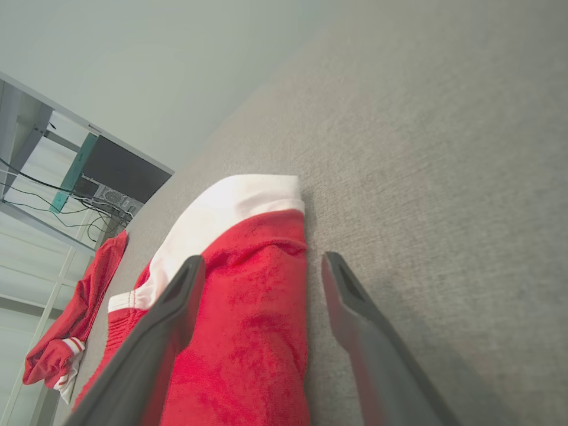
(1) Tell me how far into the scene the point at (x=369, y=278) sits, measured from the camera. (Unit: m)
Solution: 0.128
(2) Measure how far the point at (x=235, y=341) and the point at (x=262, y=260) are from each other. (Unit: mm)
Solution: 38
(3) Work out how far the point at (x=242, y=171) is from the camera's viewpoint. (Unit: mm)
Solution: 271
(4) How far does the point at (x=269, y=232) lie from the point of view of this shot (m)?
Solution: 0.150
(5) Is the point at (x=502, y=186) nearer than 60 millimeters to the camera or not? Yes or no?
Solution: no
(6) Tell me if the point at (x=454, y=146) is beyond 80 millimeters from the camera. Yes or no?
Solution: yes
